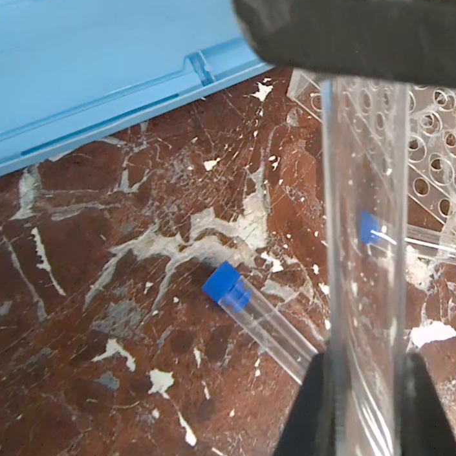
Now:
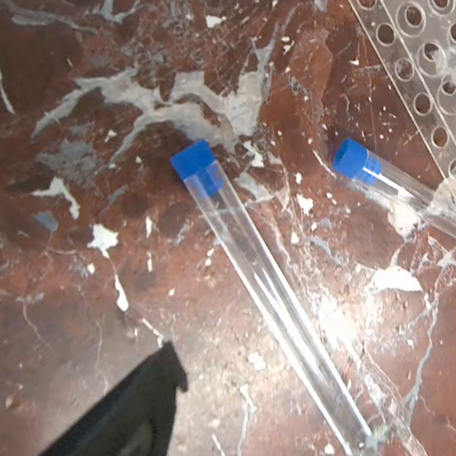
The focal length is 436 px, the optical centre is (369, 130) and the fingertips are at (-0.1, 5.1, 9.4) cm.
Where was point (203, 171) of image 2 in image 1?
[232, 287]
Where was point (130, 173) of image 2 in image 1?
[171, 314]
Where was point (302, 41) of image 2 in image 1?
[286, 155]
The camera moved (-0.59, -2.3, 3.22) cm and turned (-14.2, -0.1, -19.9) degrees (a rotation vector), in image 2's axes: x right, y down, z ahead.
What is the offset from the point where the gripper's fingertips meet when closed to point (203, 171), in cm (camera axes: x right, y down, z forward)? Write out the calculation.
Match in image 1: (232, 287)
Lens distortion: small, but non-square pixels can throw off triangulation
Depth ≈ 17.7 cm
Right of the camera = (x − centre x) × depth / focal length = (203 − 369) × 17.7 / 436 = -6.7 cm
Down from the camera = (y − centre y) × depth / focal length = (171 − 130) × 17.7 / 436 = 1.7 cm
Offset = (right, down, depth) − fingertips = (-6.7, 1.7, 17.7) − (-0.1, 5.1, 9.4) = (-6.6, -3.4, 8.3) cm
Between the fingers? no
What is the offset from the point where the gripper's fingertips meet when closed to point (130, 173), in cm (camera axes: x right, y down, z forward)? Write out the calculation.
Match in image 1: (171, 314)
Lens distortion: small, but non-square pixels can throw off triangulation
Depth ≈ 17.8 cm
Right of the camera = (x − centre x) × depth / focal length = (130 − 369) × 17.8 / 436 = -9.8 cm
Down from the camera = (y − centre y) × depth / focal length = (173 − 130) × 17.8 / 436 = 1.8 cm
Offset = (right, down, depth) − fingertips = (-9.8, 1.8, 17.8) − (-0.1, 5.1, 9.4) = (-9.7, -3.3, 8.4) cm
Between the fingers? no
